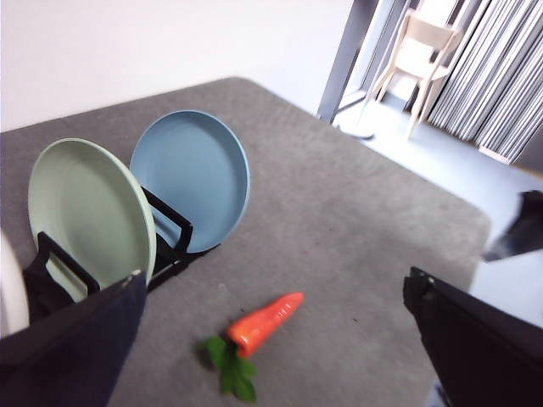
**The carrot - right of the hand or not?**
No.

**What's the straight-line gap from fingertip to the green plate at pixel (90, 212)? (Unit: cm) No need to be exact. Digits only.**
41

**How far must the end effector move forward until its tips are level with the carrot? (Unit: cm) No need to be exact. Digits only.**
29

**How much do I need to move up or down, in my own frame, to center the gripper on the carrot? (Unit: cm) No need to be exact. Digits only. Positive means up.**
-24

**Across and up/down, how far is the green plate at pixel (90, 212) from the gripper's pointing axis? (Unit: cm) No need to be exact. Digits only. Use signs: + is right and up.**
[-23, -10]

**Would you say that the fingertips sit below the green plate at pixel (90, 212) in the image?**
Yes.

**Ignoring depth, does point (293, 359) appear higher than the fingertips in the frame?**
No.

